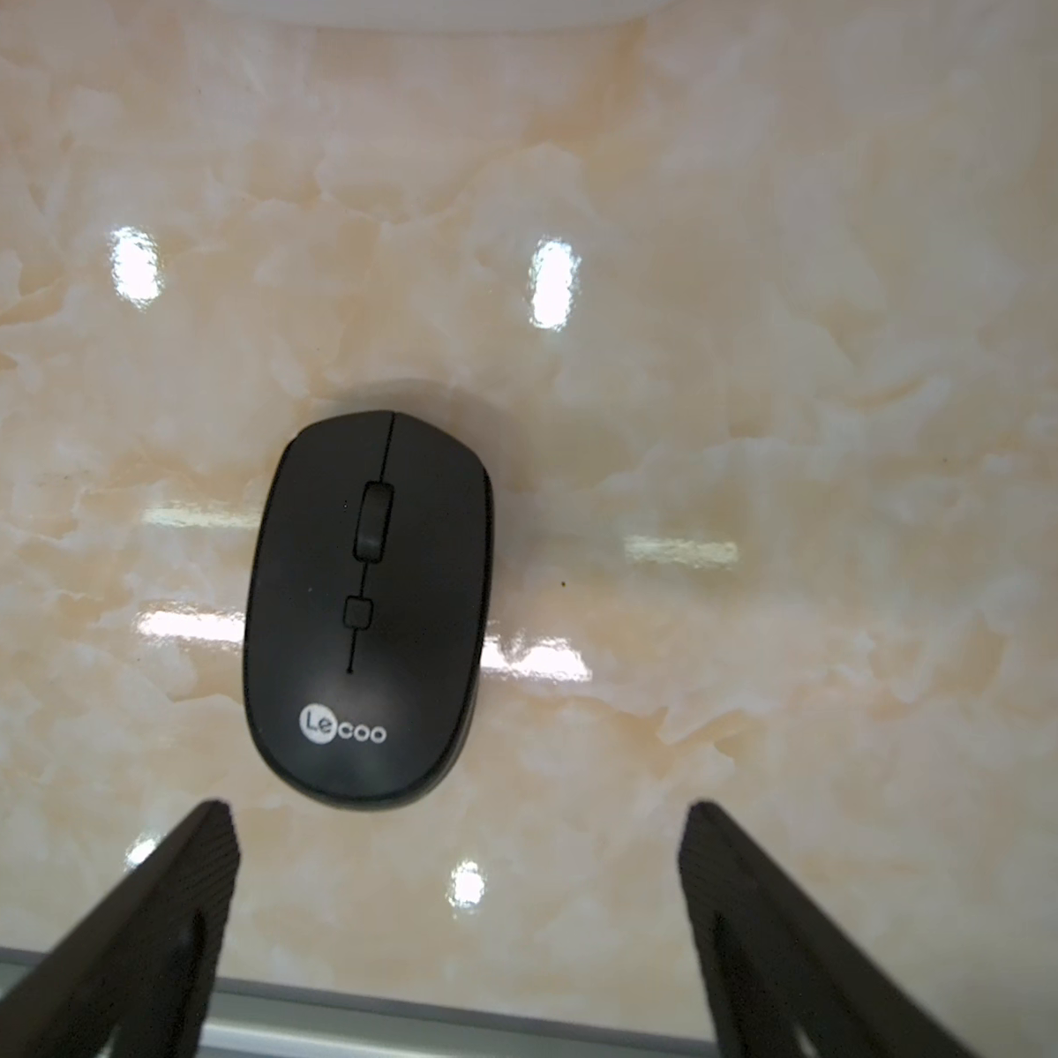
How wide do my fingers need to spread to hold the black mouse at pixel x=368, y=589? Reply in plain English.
A grasp on the black mouse at pixel x=368, y=589 requires a jaw opening of about 5.7 centimeters.
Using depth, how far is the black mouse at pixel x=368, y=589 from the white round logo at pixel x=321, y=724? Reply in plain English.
The vector from the black mouse at pixel x=368, y=589 to the white round logo at pixel x=321, y=724 has a length of 3.2 centimeters.
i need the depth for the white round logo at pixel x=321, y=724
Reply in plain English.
In camera coordinates, the white round logo at pixel x=321, y=724 has a depth of 13.7 centimeters.
